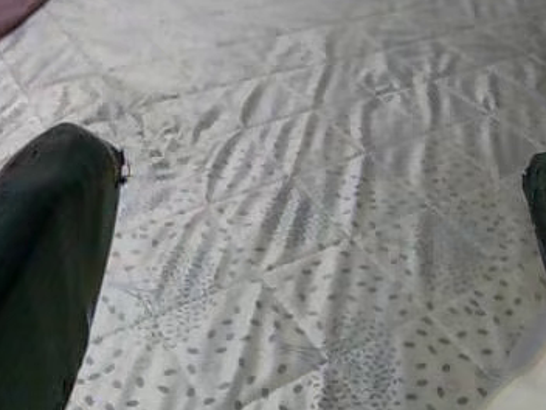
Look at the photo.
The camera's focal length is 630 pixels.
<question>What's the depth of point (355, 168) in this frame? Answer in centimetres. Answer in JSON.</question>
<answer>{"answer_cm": 66.4}</answer>
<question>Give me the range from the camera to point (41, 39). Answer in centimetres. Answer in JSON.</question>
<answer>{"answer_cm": 84.1}</answer>
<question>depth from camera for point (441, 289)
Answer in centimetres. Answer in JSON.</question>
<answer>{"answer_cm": 54.5}</answer>
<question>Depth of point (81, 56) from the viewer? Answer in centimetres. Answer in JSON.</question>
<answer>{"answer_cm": 81.4}</answer>
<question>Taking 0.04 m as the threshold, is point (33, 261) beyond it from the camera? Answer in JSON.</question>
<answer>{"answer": true}</answer>
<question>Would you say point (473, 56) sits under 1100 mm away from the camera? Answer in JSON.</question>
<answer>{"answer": true}</answer>
